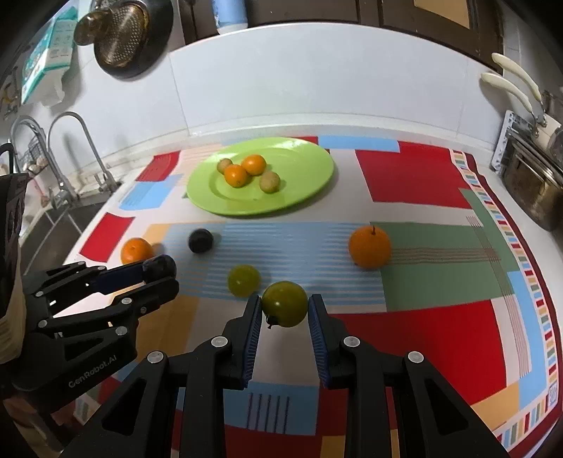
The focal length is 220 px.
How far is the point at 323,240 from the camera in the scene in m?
0.22

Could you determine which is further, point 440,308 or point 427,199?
point 427,199

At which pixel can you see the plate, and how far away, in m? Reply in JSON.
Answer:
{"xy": [309, 190], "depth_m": 0.254}

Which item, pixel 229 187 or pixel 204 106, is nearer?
pixel 229 187

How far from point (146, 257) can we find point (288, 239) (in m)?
0.16

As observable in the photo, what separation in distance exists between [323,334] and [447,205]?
28.6cm

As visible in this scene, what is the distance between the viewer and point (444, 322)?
14.5cm

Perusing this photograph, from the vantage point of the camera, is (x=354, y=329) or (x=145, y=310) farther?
(x=354, y=329)

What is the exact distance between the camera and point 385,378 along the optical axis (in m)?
0.06

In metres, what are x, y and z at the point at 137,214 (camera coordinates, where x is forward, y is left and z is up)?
(0.297, 0.244, 0.046)

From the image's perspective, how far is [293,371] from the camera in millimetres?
140

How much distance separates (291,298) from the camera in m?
0.11

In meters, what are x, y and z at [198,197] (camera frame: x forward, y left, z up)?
(0.271, 0.115, 0.060)

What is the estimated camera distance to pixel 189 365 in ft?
0.22

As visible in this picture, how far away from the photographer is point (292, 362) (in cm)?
14.5

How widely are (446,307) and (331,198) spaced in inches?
7.30

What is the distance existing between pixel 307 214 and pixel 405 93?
0.32 meters

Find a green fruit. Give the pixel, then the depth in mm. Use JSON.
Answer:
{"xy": [284, 303], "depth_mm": 112}

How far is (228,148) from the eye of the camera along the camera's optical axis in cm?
36.4
